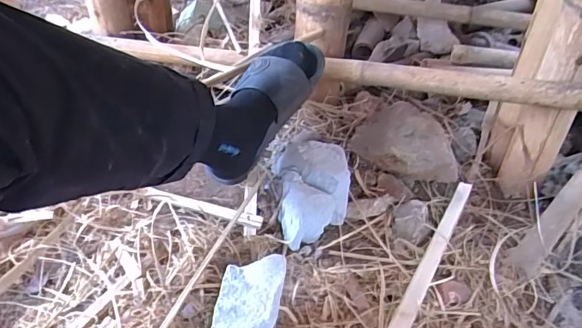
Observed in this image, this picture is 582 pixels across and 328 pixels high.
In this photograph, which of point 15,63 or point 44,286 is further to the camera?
point 44,286

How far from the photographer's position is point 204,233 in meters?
0.666

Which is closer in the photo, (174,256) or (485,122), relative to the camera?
(174,256)

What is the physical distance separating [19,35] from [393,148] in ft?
2.056

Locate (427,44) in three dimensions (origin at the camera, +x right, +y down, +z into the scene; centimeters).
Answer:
(42.5, -37.1, 145.4)

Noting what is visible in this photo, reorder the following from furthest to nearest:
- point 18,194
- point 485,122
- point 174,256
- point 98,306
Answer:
point 485,122
point 174,256
point 98,306
point 18,194

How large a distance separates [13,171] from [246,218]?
439 millimetres

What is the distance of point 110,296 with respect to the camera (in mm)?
582

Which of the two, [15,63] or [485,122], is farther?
[485,122]

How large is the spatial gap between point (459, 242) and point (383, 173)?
0.184m

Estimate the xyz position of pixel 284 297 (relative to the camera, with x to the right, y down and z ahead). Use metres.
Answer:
(-0.009, 0.183, 0.640)

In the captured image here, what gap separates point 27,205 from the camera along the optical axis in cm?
39.8

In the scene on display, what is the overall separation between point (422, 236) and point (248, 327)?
33.6 centimetres

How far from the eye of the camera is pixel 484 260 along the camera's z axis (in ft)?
2.334

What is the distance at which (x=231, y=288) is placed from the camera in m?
0.571

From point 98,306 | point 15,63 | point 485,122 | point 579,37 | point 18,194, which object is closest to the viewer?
point 15,63

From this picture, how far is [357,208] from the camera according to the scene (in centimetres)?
77.7

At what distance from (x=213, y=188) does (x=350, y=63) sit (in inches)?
12.99

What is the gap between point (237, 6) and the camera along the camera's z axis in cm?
147.0

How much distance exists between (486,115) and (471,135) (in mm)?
183

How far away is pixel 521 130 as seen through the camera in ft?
2.856

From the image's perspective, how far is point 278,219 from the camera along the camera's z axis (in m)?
0.753

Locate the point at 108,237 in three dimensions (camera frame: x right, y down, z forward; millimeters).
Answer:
(-258, 104, 660)
